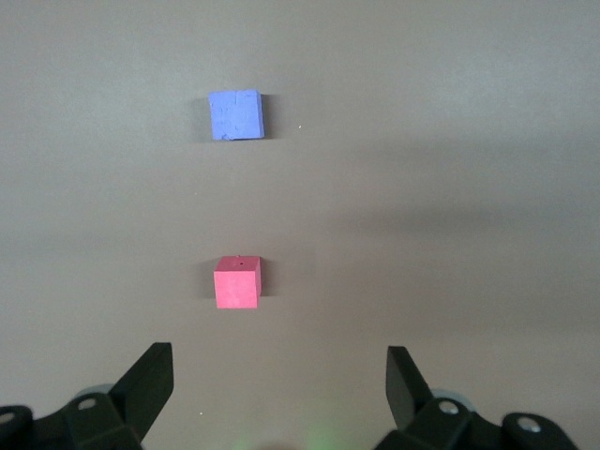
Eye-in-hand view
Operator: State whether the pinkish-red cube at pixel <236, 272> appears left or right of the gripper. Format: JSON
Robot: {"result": "left"}
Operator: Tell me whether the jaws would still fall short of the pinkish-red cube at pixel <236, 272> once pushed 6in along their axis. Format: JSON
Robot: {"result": true}
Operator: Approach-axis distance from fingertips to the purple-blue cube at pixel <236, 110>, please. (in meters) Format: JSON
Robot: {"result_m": 0.313}
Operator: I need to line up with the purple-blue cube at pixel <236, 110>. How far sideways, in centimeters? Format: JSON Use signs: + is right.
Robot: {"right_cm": -7.4}
